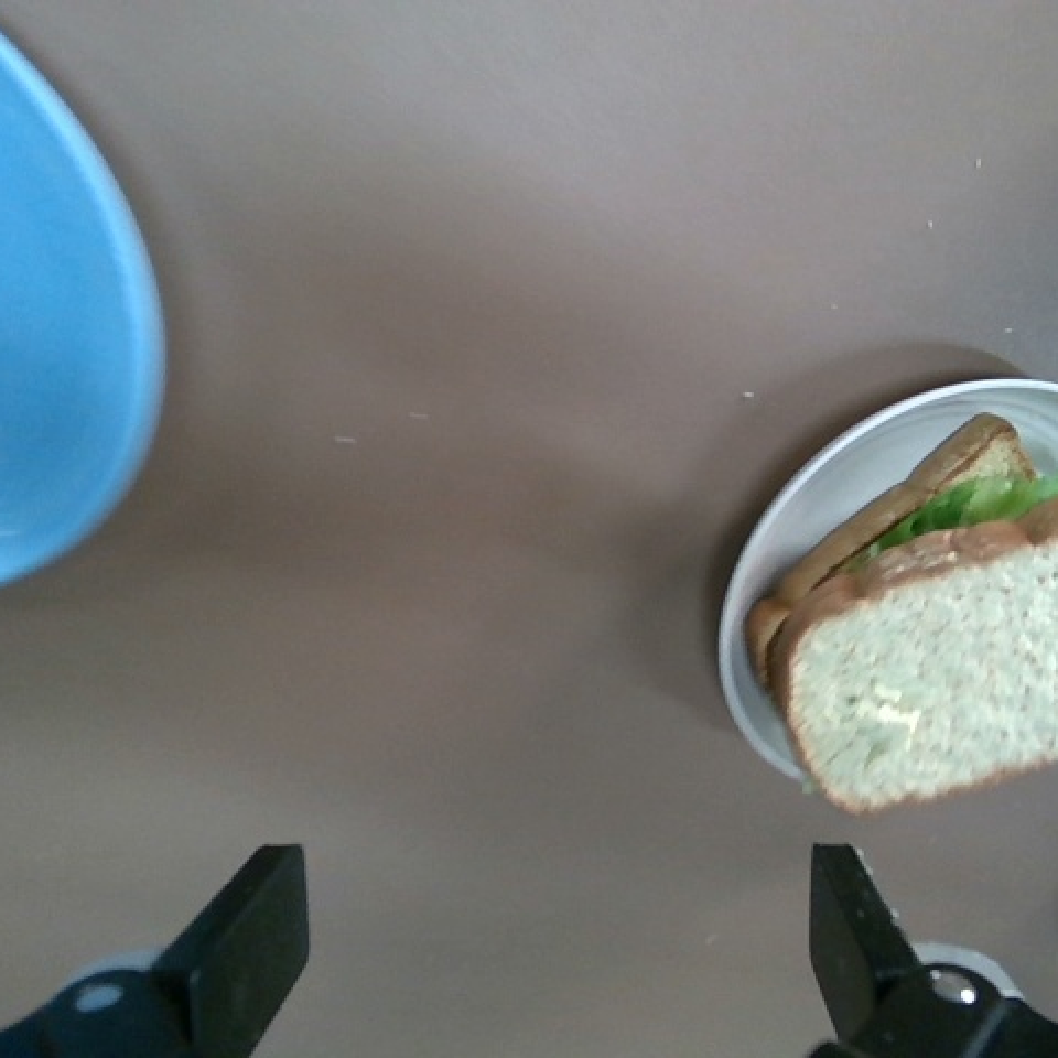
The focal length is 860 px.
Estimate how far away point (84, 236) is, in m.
0.242
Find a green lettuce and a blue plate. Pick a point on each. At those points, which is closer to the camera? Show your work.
Green lettuce: at (977, 501), depth ~ 33.2 cm
Blue plate: at (31, 318), depth ~ 25.6 cm
Compare the depths: 25.6 < 33.2
Answer: blue plate
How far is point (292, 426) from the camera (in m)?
0.296
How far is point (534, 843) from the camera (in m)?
0.407
